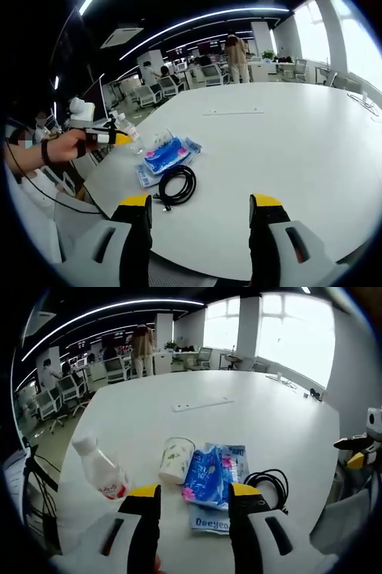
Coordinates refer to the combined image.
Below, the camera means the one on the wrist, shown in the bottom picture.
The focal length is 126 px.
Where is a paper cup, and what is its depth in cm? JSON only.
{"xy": [174, 460], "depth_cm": 21.8}
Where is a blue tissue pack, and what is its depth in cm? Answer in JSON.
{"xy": [209, 473], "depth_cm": 23.6}
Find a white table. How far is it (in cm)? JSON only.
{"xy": [239, 412], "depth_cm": 47.6}
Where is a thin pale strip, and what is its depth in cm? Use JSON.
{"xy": [202, 404], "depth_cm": 51.0}
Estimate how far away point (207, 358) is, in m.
2.726
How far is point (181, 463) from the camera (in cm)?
21.8
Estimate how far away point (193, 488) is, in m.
0.211
